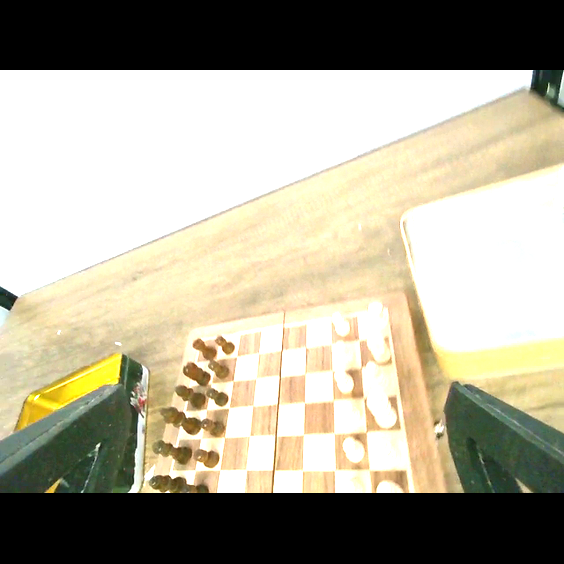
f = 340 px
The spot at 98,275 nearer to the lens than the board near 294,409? no
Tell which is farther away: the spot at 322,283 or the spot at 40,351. spot at 40,351
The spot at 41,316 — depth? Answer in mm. 719
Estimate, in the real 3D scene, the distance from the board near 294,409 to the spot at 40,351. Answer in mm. 551
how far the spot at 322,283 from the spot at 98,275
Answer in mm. 514
